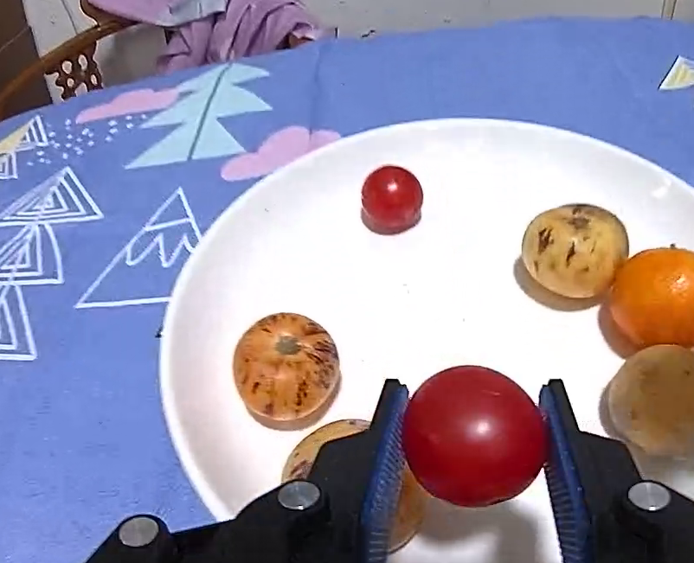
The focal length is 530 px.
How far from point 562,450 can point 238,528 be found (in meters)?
0.059

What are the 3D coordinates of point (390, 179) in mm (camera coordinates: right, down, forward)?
(20, -49, 252)

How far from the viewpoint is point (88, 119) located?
403mm

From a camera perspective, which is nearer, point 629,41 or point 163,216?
point 163,216

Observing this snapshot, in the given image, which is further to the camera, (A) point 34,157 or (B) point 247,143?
(A) point 34,157

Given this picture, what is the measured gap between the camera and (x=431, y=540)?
158mm

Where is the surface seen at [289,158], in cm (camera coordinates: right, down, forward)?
(-3.8, -7.6, 32.7)

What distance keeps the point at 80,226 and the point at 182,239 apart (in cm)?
8.4

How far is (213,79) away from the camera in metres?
0.415

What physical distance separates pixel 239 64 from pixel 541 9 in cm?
104.6

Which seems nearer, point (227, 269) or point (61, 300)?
point (227, 269)

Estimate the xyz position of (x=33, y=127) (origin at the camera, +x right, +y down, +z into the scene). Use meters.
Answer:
(-0.297, -0.133, 0.415)

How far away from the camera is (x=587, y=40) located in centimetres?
42.4

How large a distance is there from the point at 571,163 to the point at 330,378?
0.175m

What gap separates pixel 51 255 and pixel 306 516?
0.941 ft

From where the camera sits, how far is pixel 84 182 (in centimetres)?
34.3

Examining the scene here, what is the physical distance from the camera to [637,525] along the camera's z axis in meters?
0.066

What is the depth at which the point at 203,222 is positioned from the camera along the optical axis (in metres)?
0.297

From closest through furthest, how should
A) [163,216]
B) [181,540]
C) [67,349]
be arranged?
[181,540]
[67,349]
[163,216]

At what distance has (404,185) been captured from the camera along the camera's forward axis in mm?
251

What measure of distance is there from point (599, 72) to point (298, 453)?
1.275 ft

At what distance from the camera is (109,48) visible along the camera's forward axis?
3.584 ft

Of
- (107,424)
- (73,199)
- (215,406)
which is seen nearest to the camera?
(215,406)
